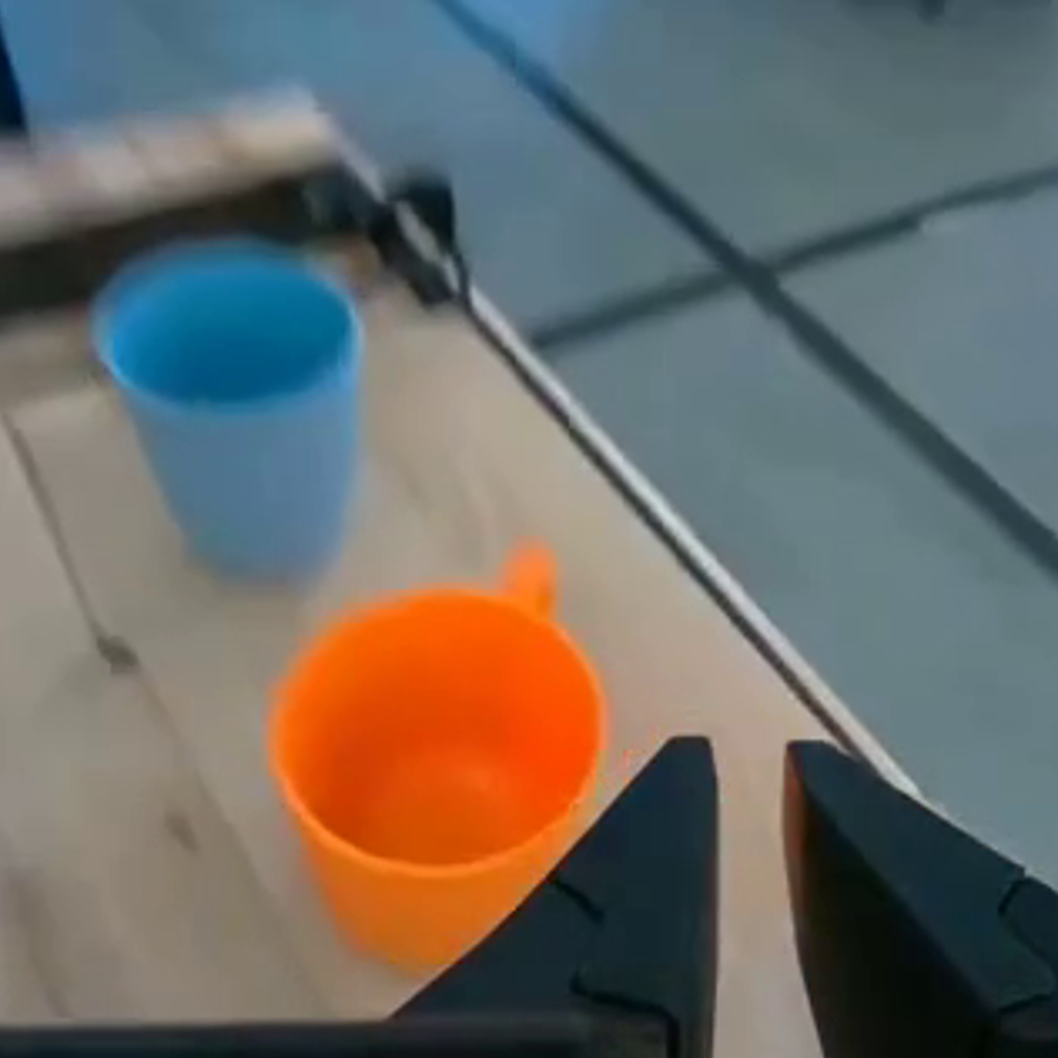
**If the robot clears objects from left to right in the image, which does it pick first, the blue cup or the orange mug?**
the blue cup

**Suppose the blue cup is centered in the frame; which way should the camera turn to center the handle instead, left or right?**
right

